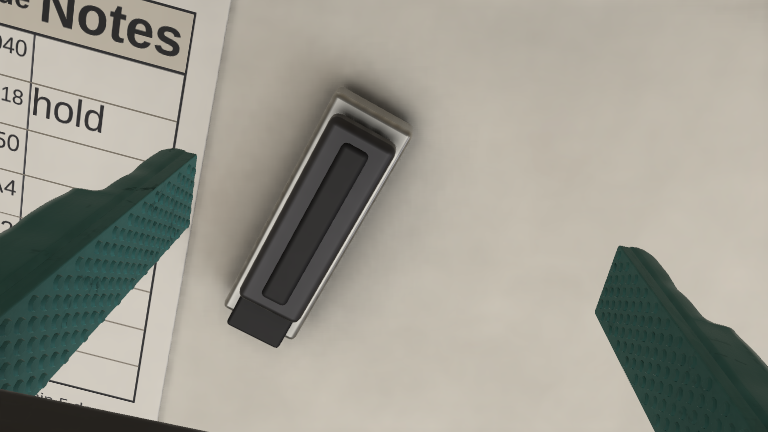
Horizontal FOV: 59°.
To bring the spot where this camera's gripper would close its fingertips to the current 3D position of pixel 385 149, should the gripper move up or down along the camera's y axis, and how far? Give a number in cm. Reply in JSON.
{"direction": "up", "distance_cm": 3.6}

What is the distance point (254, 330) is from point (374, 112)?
0.420ft

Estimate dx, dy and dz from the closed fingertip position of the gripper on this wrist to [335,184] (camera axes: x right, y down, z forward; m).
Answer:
(-0.027, -0.020, 0.103)

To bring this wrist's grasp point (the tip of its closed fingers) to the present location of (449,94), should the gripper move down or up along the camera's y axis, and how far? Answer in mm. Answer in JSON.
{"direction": "up", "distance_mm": 65}

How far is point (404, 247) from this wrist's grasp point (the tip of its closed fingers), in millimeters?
149

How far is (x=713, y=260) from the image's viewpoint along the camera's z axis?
1.148 feet

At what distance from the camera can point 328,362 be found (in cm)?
38.3

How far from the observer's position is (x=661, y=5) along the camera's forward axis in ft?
1.013

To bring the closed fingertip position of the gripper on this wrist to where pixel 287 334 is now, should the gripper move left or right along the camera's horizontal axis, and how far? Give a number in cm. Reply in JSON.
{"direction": "left", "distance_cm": 5.6}

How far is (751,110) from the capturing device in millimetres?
323

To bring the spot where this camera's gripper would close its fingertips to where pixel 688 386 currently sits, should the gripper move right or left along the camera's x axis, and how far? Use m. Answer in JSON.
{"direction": "right", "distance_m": 0.061}

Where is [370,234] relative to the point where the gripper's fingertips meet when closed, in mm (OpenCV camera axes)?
(-12, 4, 147)

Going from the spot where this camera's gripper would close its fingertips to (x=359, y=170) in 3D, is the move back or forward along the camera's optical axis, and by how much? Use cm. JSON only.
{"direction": "forward", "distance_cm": 10.0}

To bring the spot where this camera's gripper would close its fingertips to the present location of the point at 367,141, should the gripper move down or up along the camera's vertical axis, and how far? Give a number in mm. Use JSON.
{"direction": "up", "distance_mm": 39}

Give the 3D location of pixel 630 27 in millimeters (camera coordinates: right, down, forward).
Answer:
(114, -87, 313)

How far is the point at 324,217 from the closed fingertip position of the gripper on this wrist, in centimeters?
11.3

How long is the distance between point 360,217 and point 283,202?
1.51 inches

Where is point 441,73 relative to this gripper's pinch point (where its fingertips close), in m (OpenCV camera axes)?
(0.022, -0.074, 0.116)

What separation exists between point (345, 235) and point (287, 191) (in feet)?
0.120

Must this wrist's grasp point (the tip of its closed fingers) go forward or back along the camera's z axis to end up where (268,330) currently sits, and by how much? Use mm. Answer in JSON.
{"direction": "forward", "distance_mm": 140}
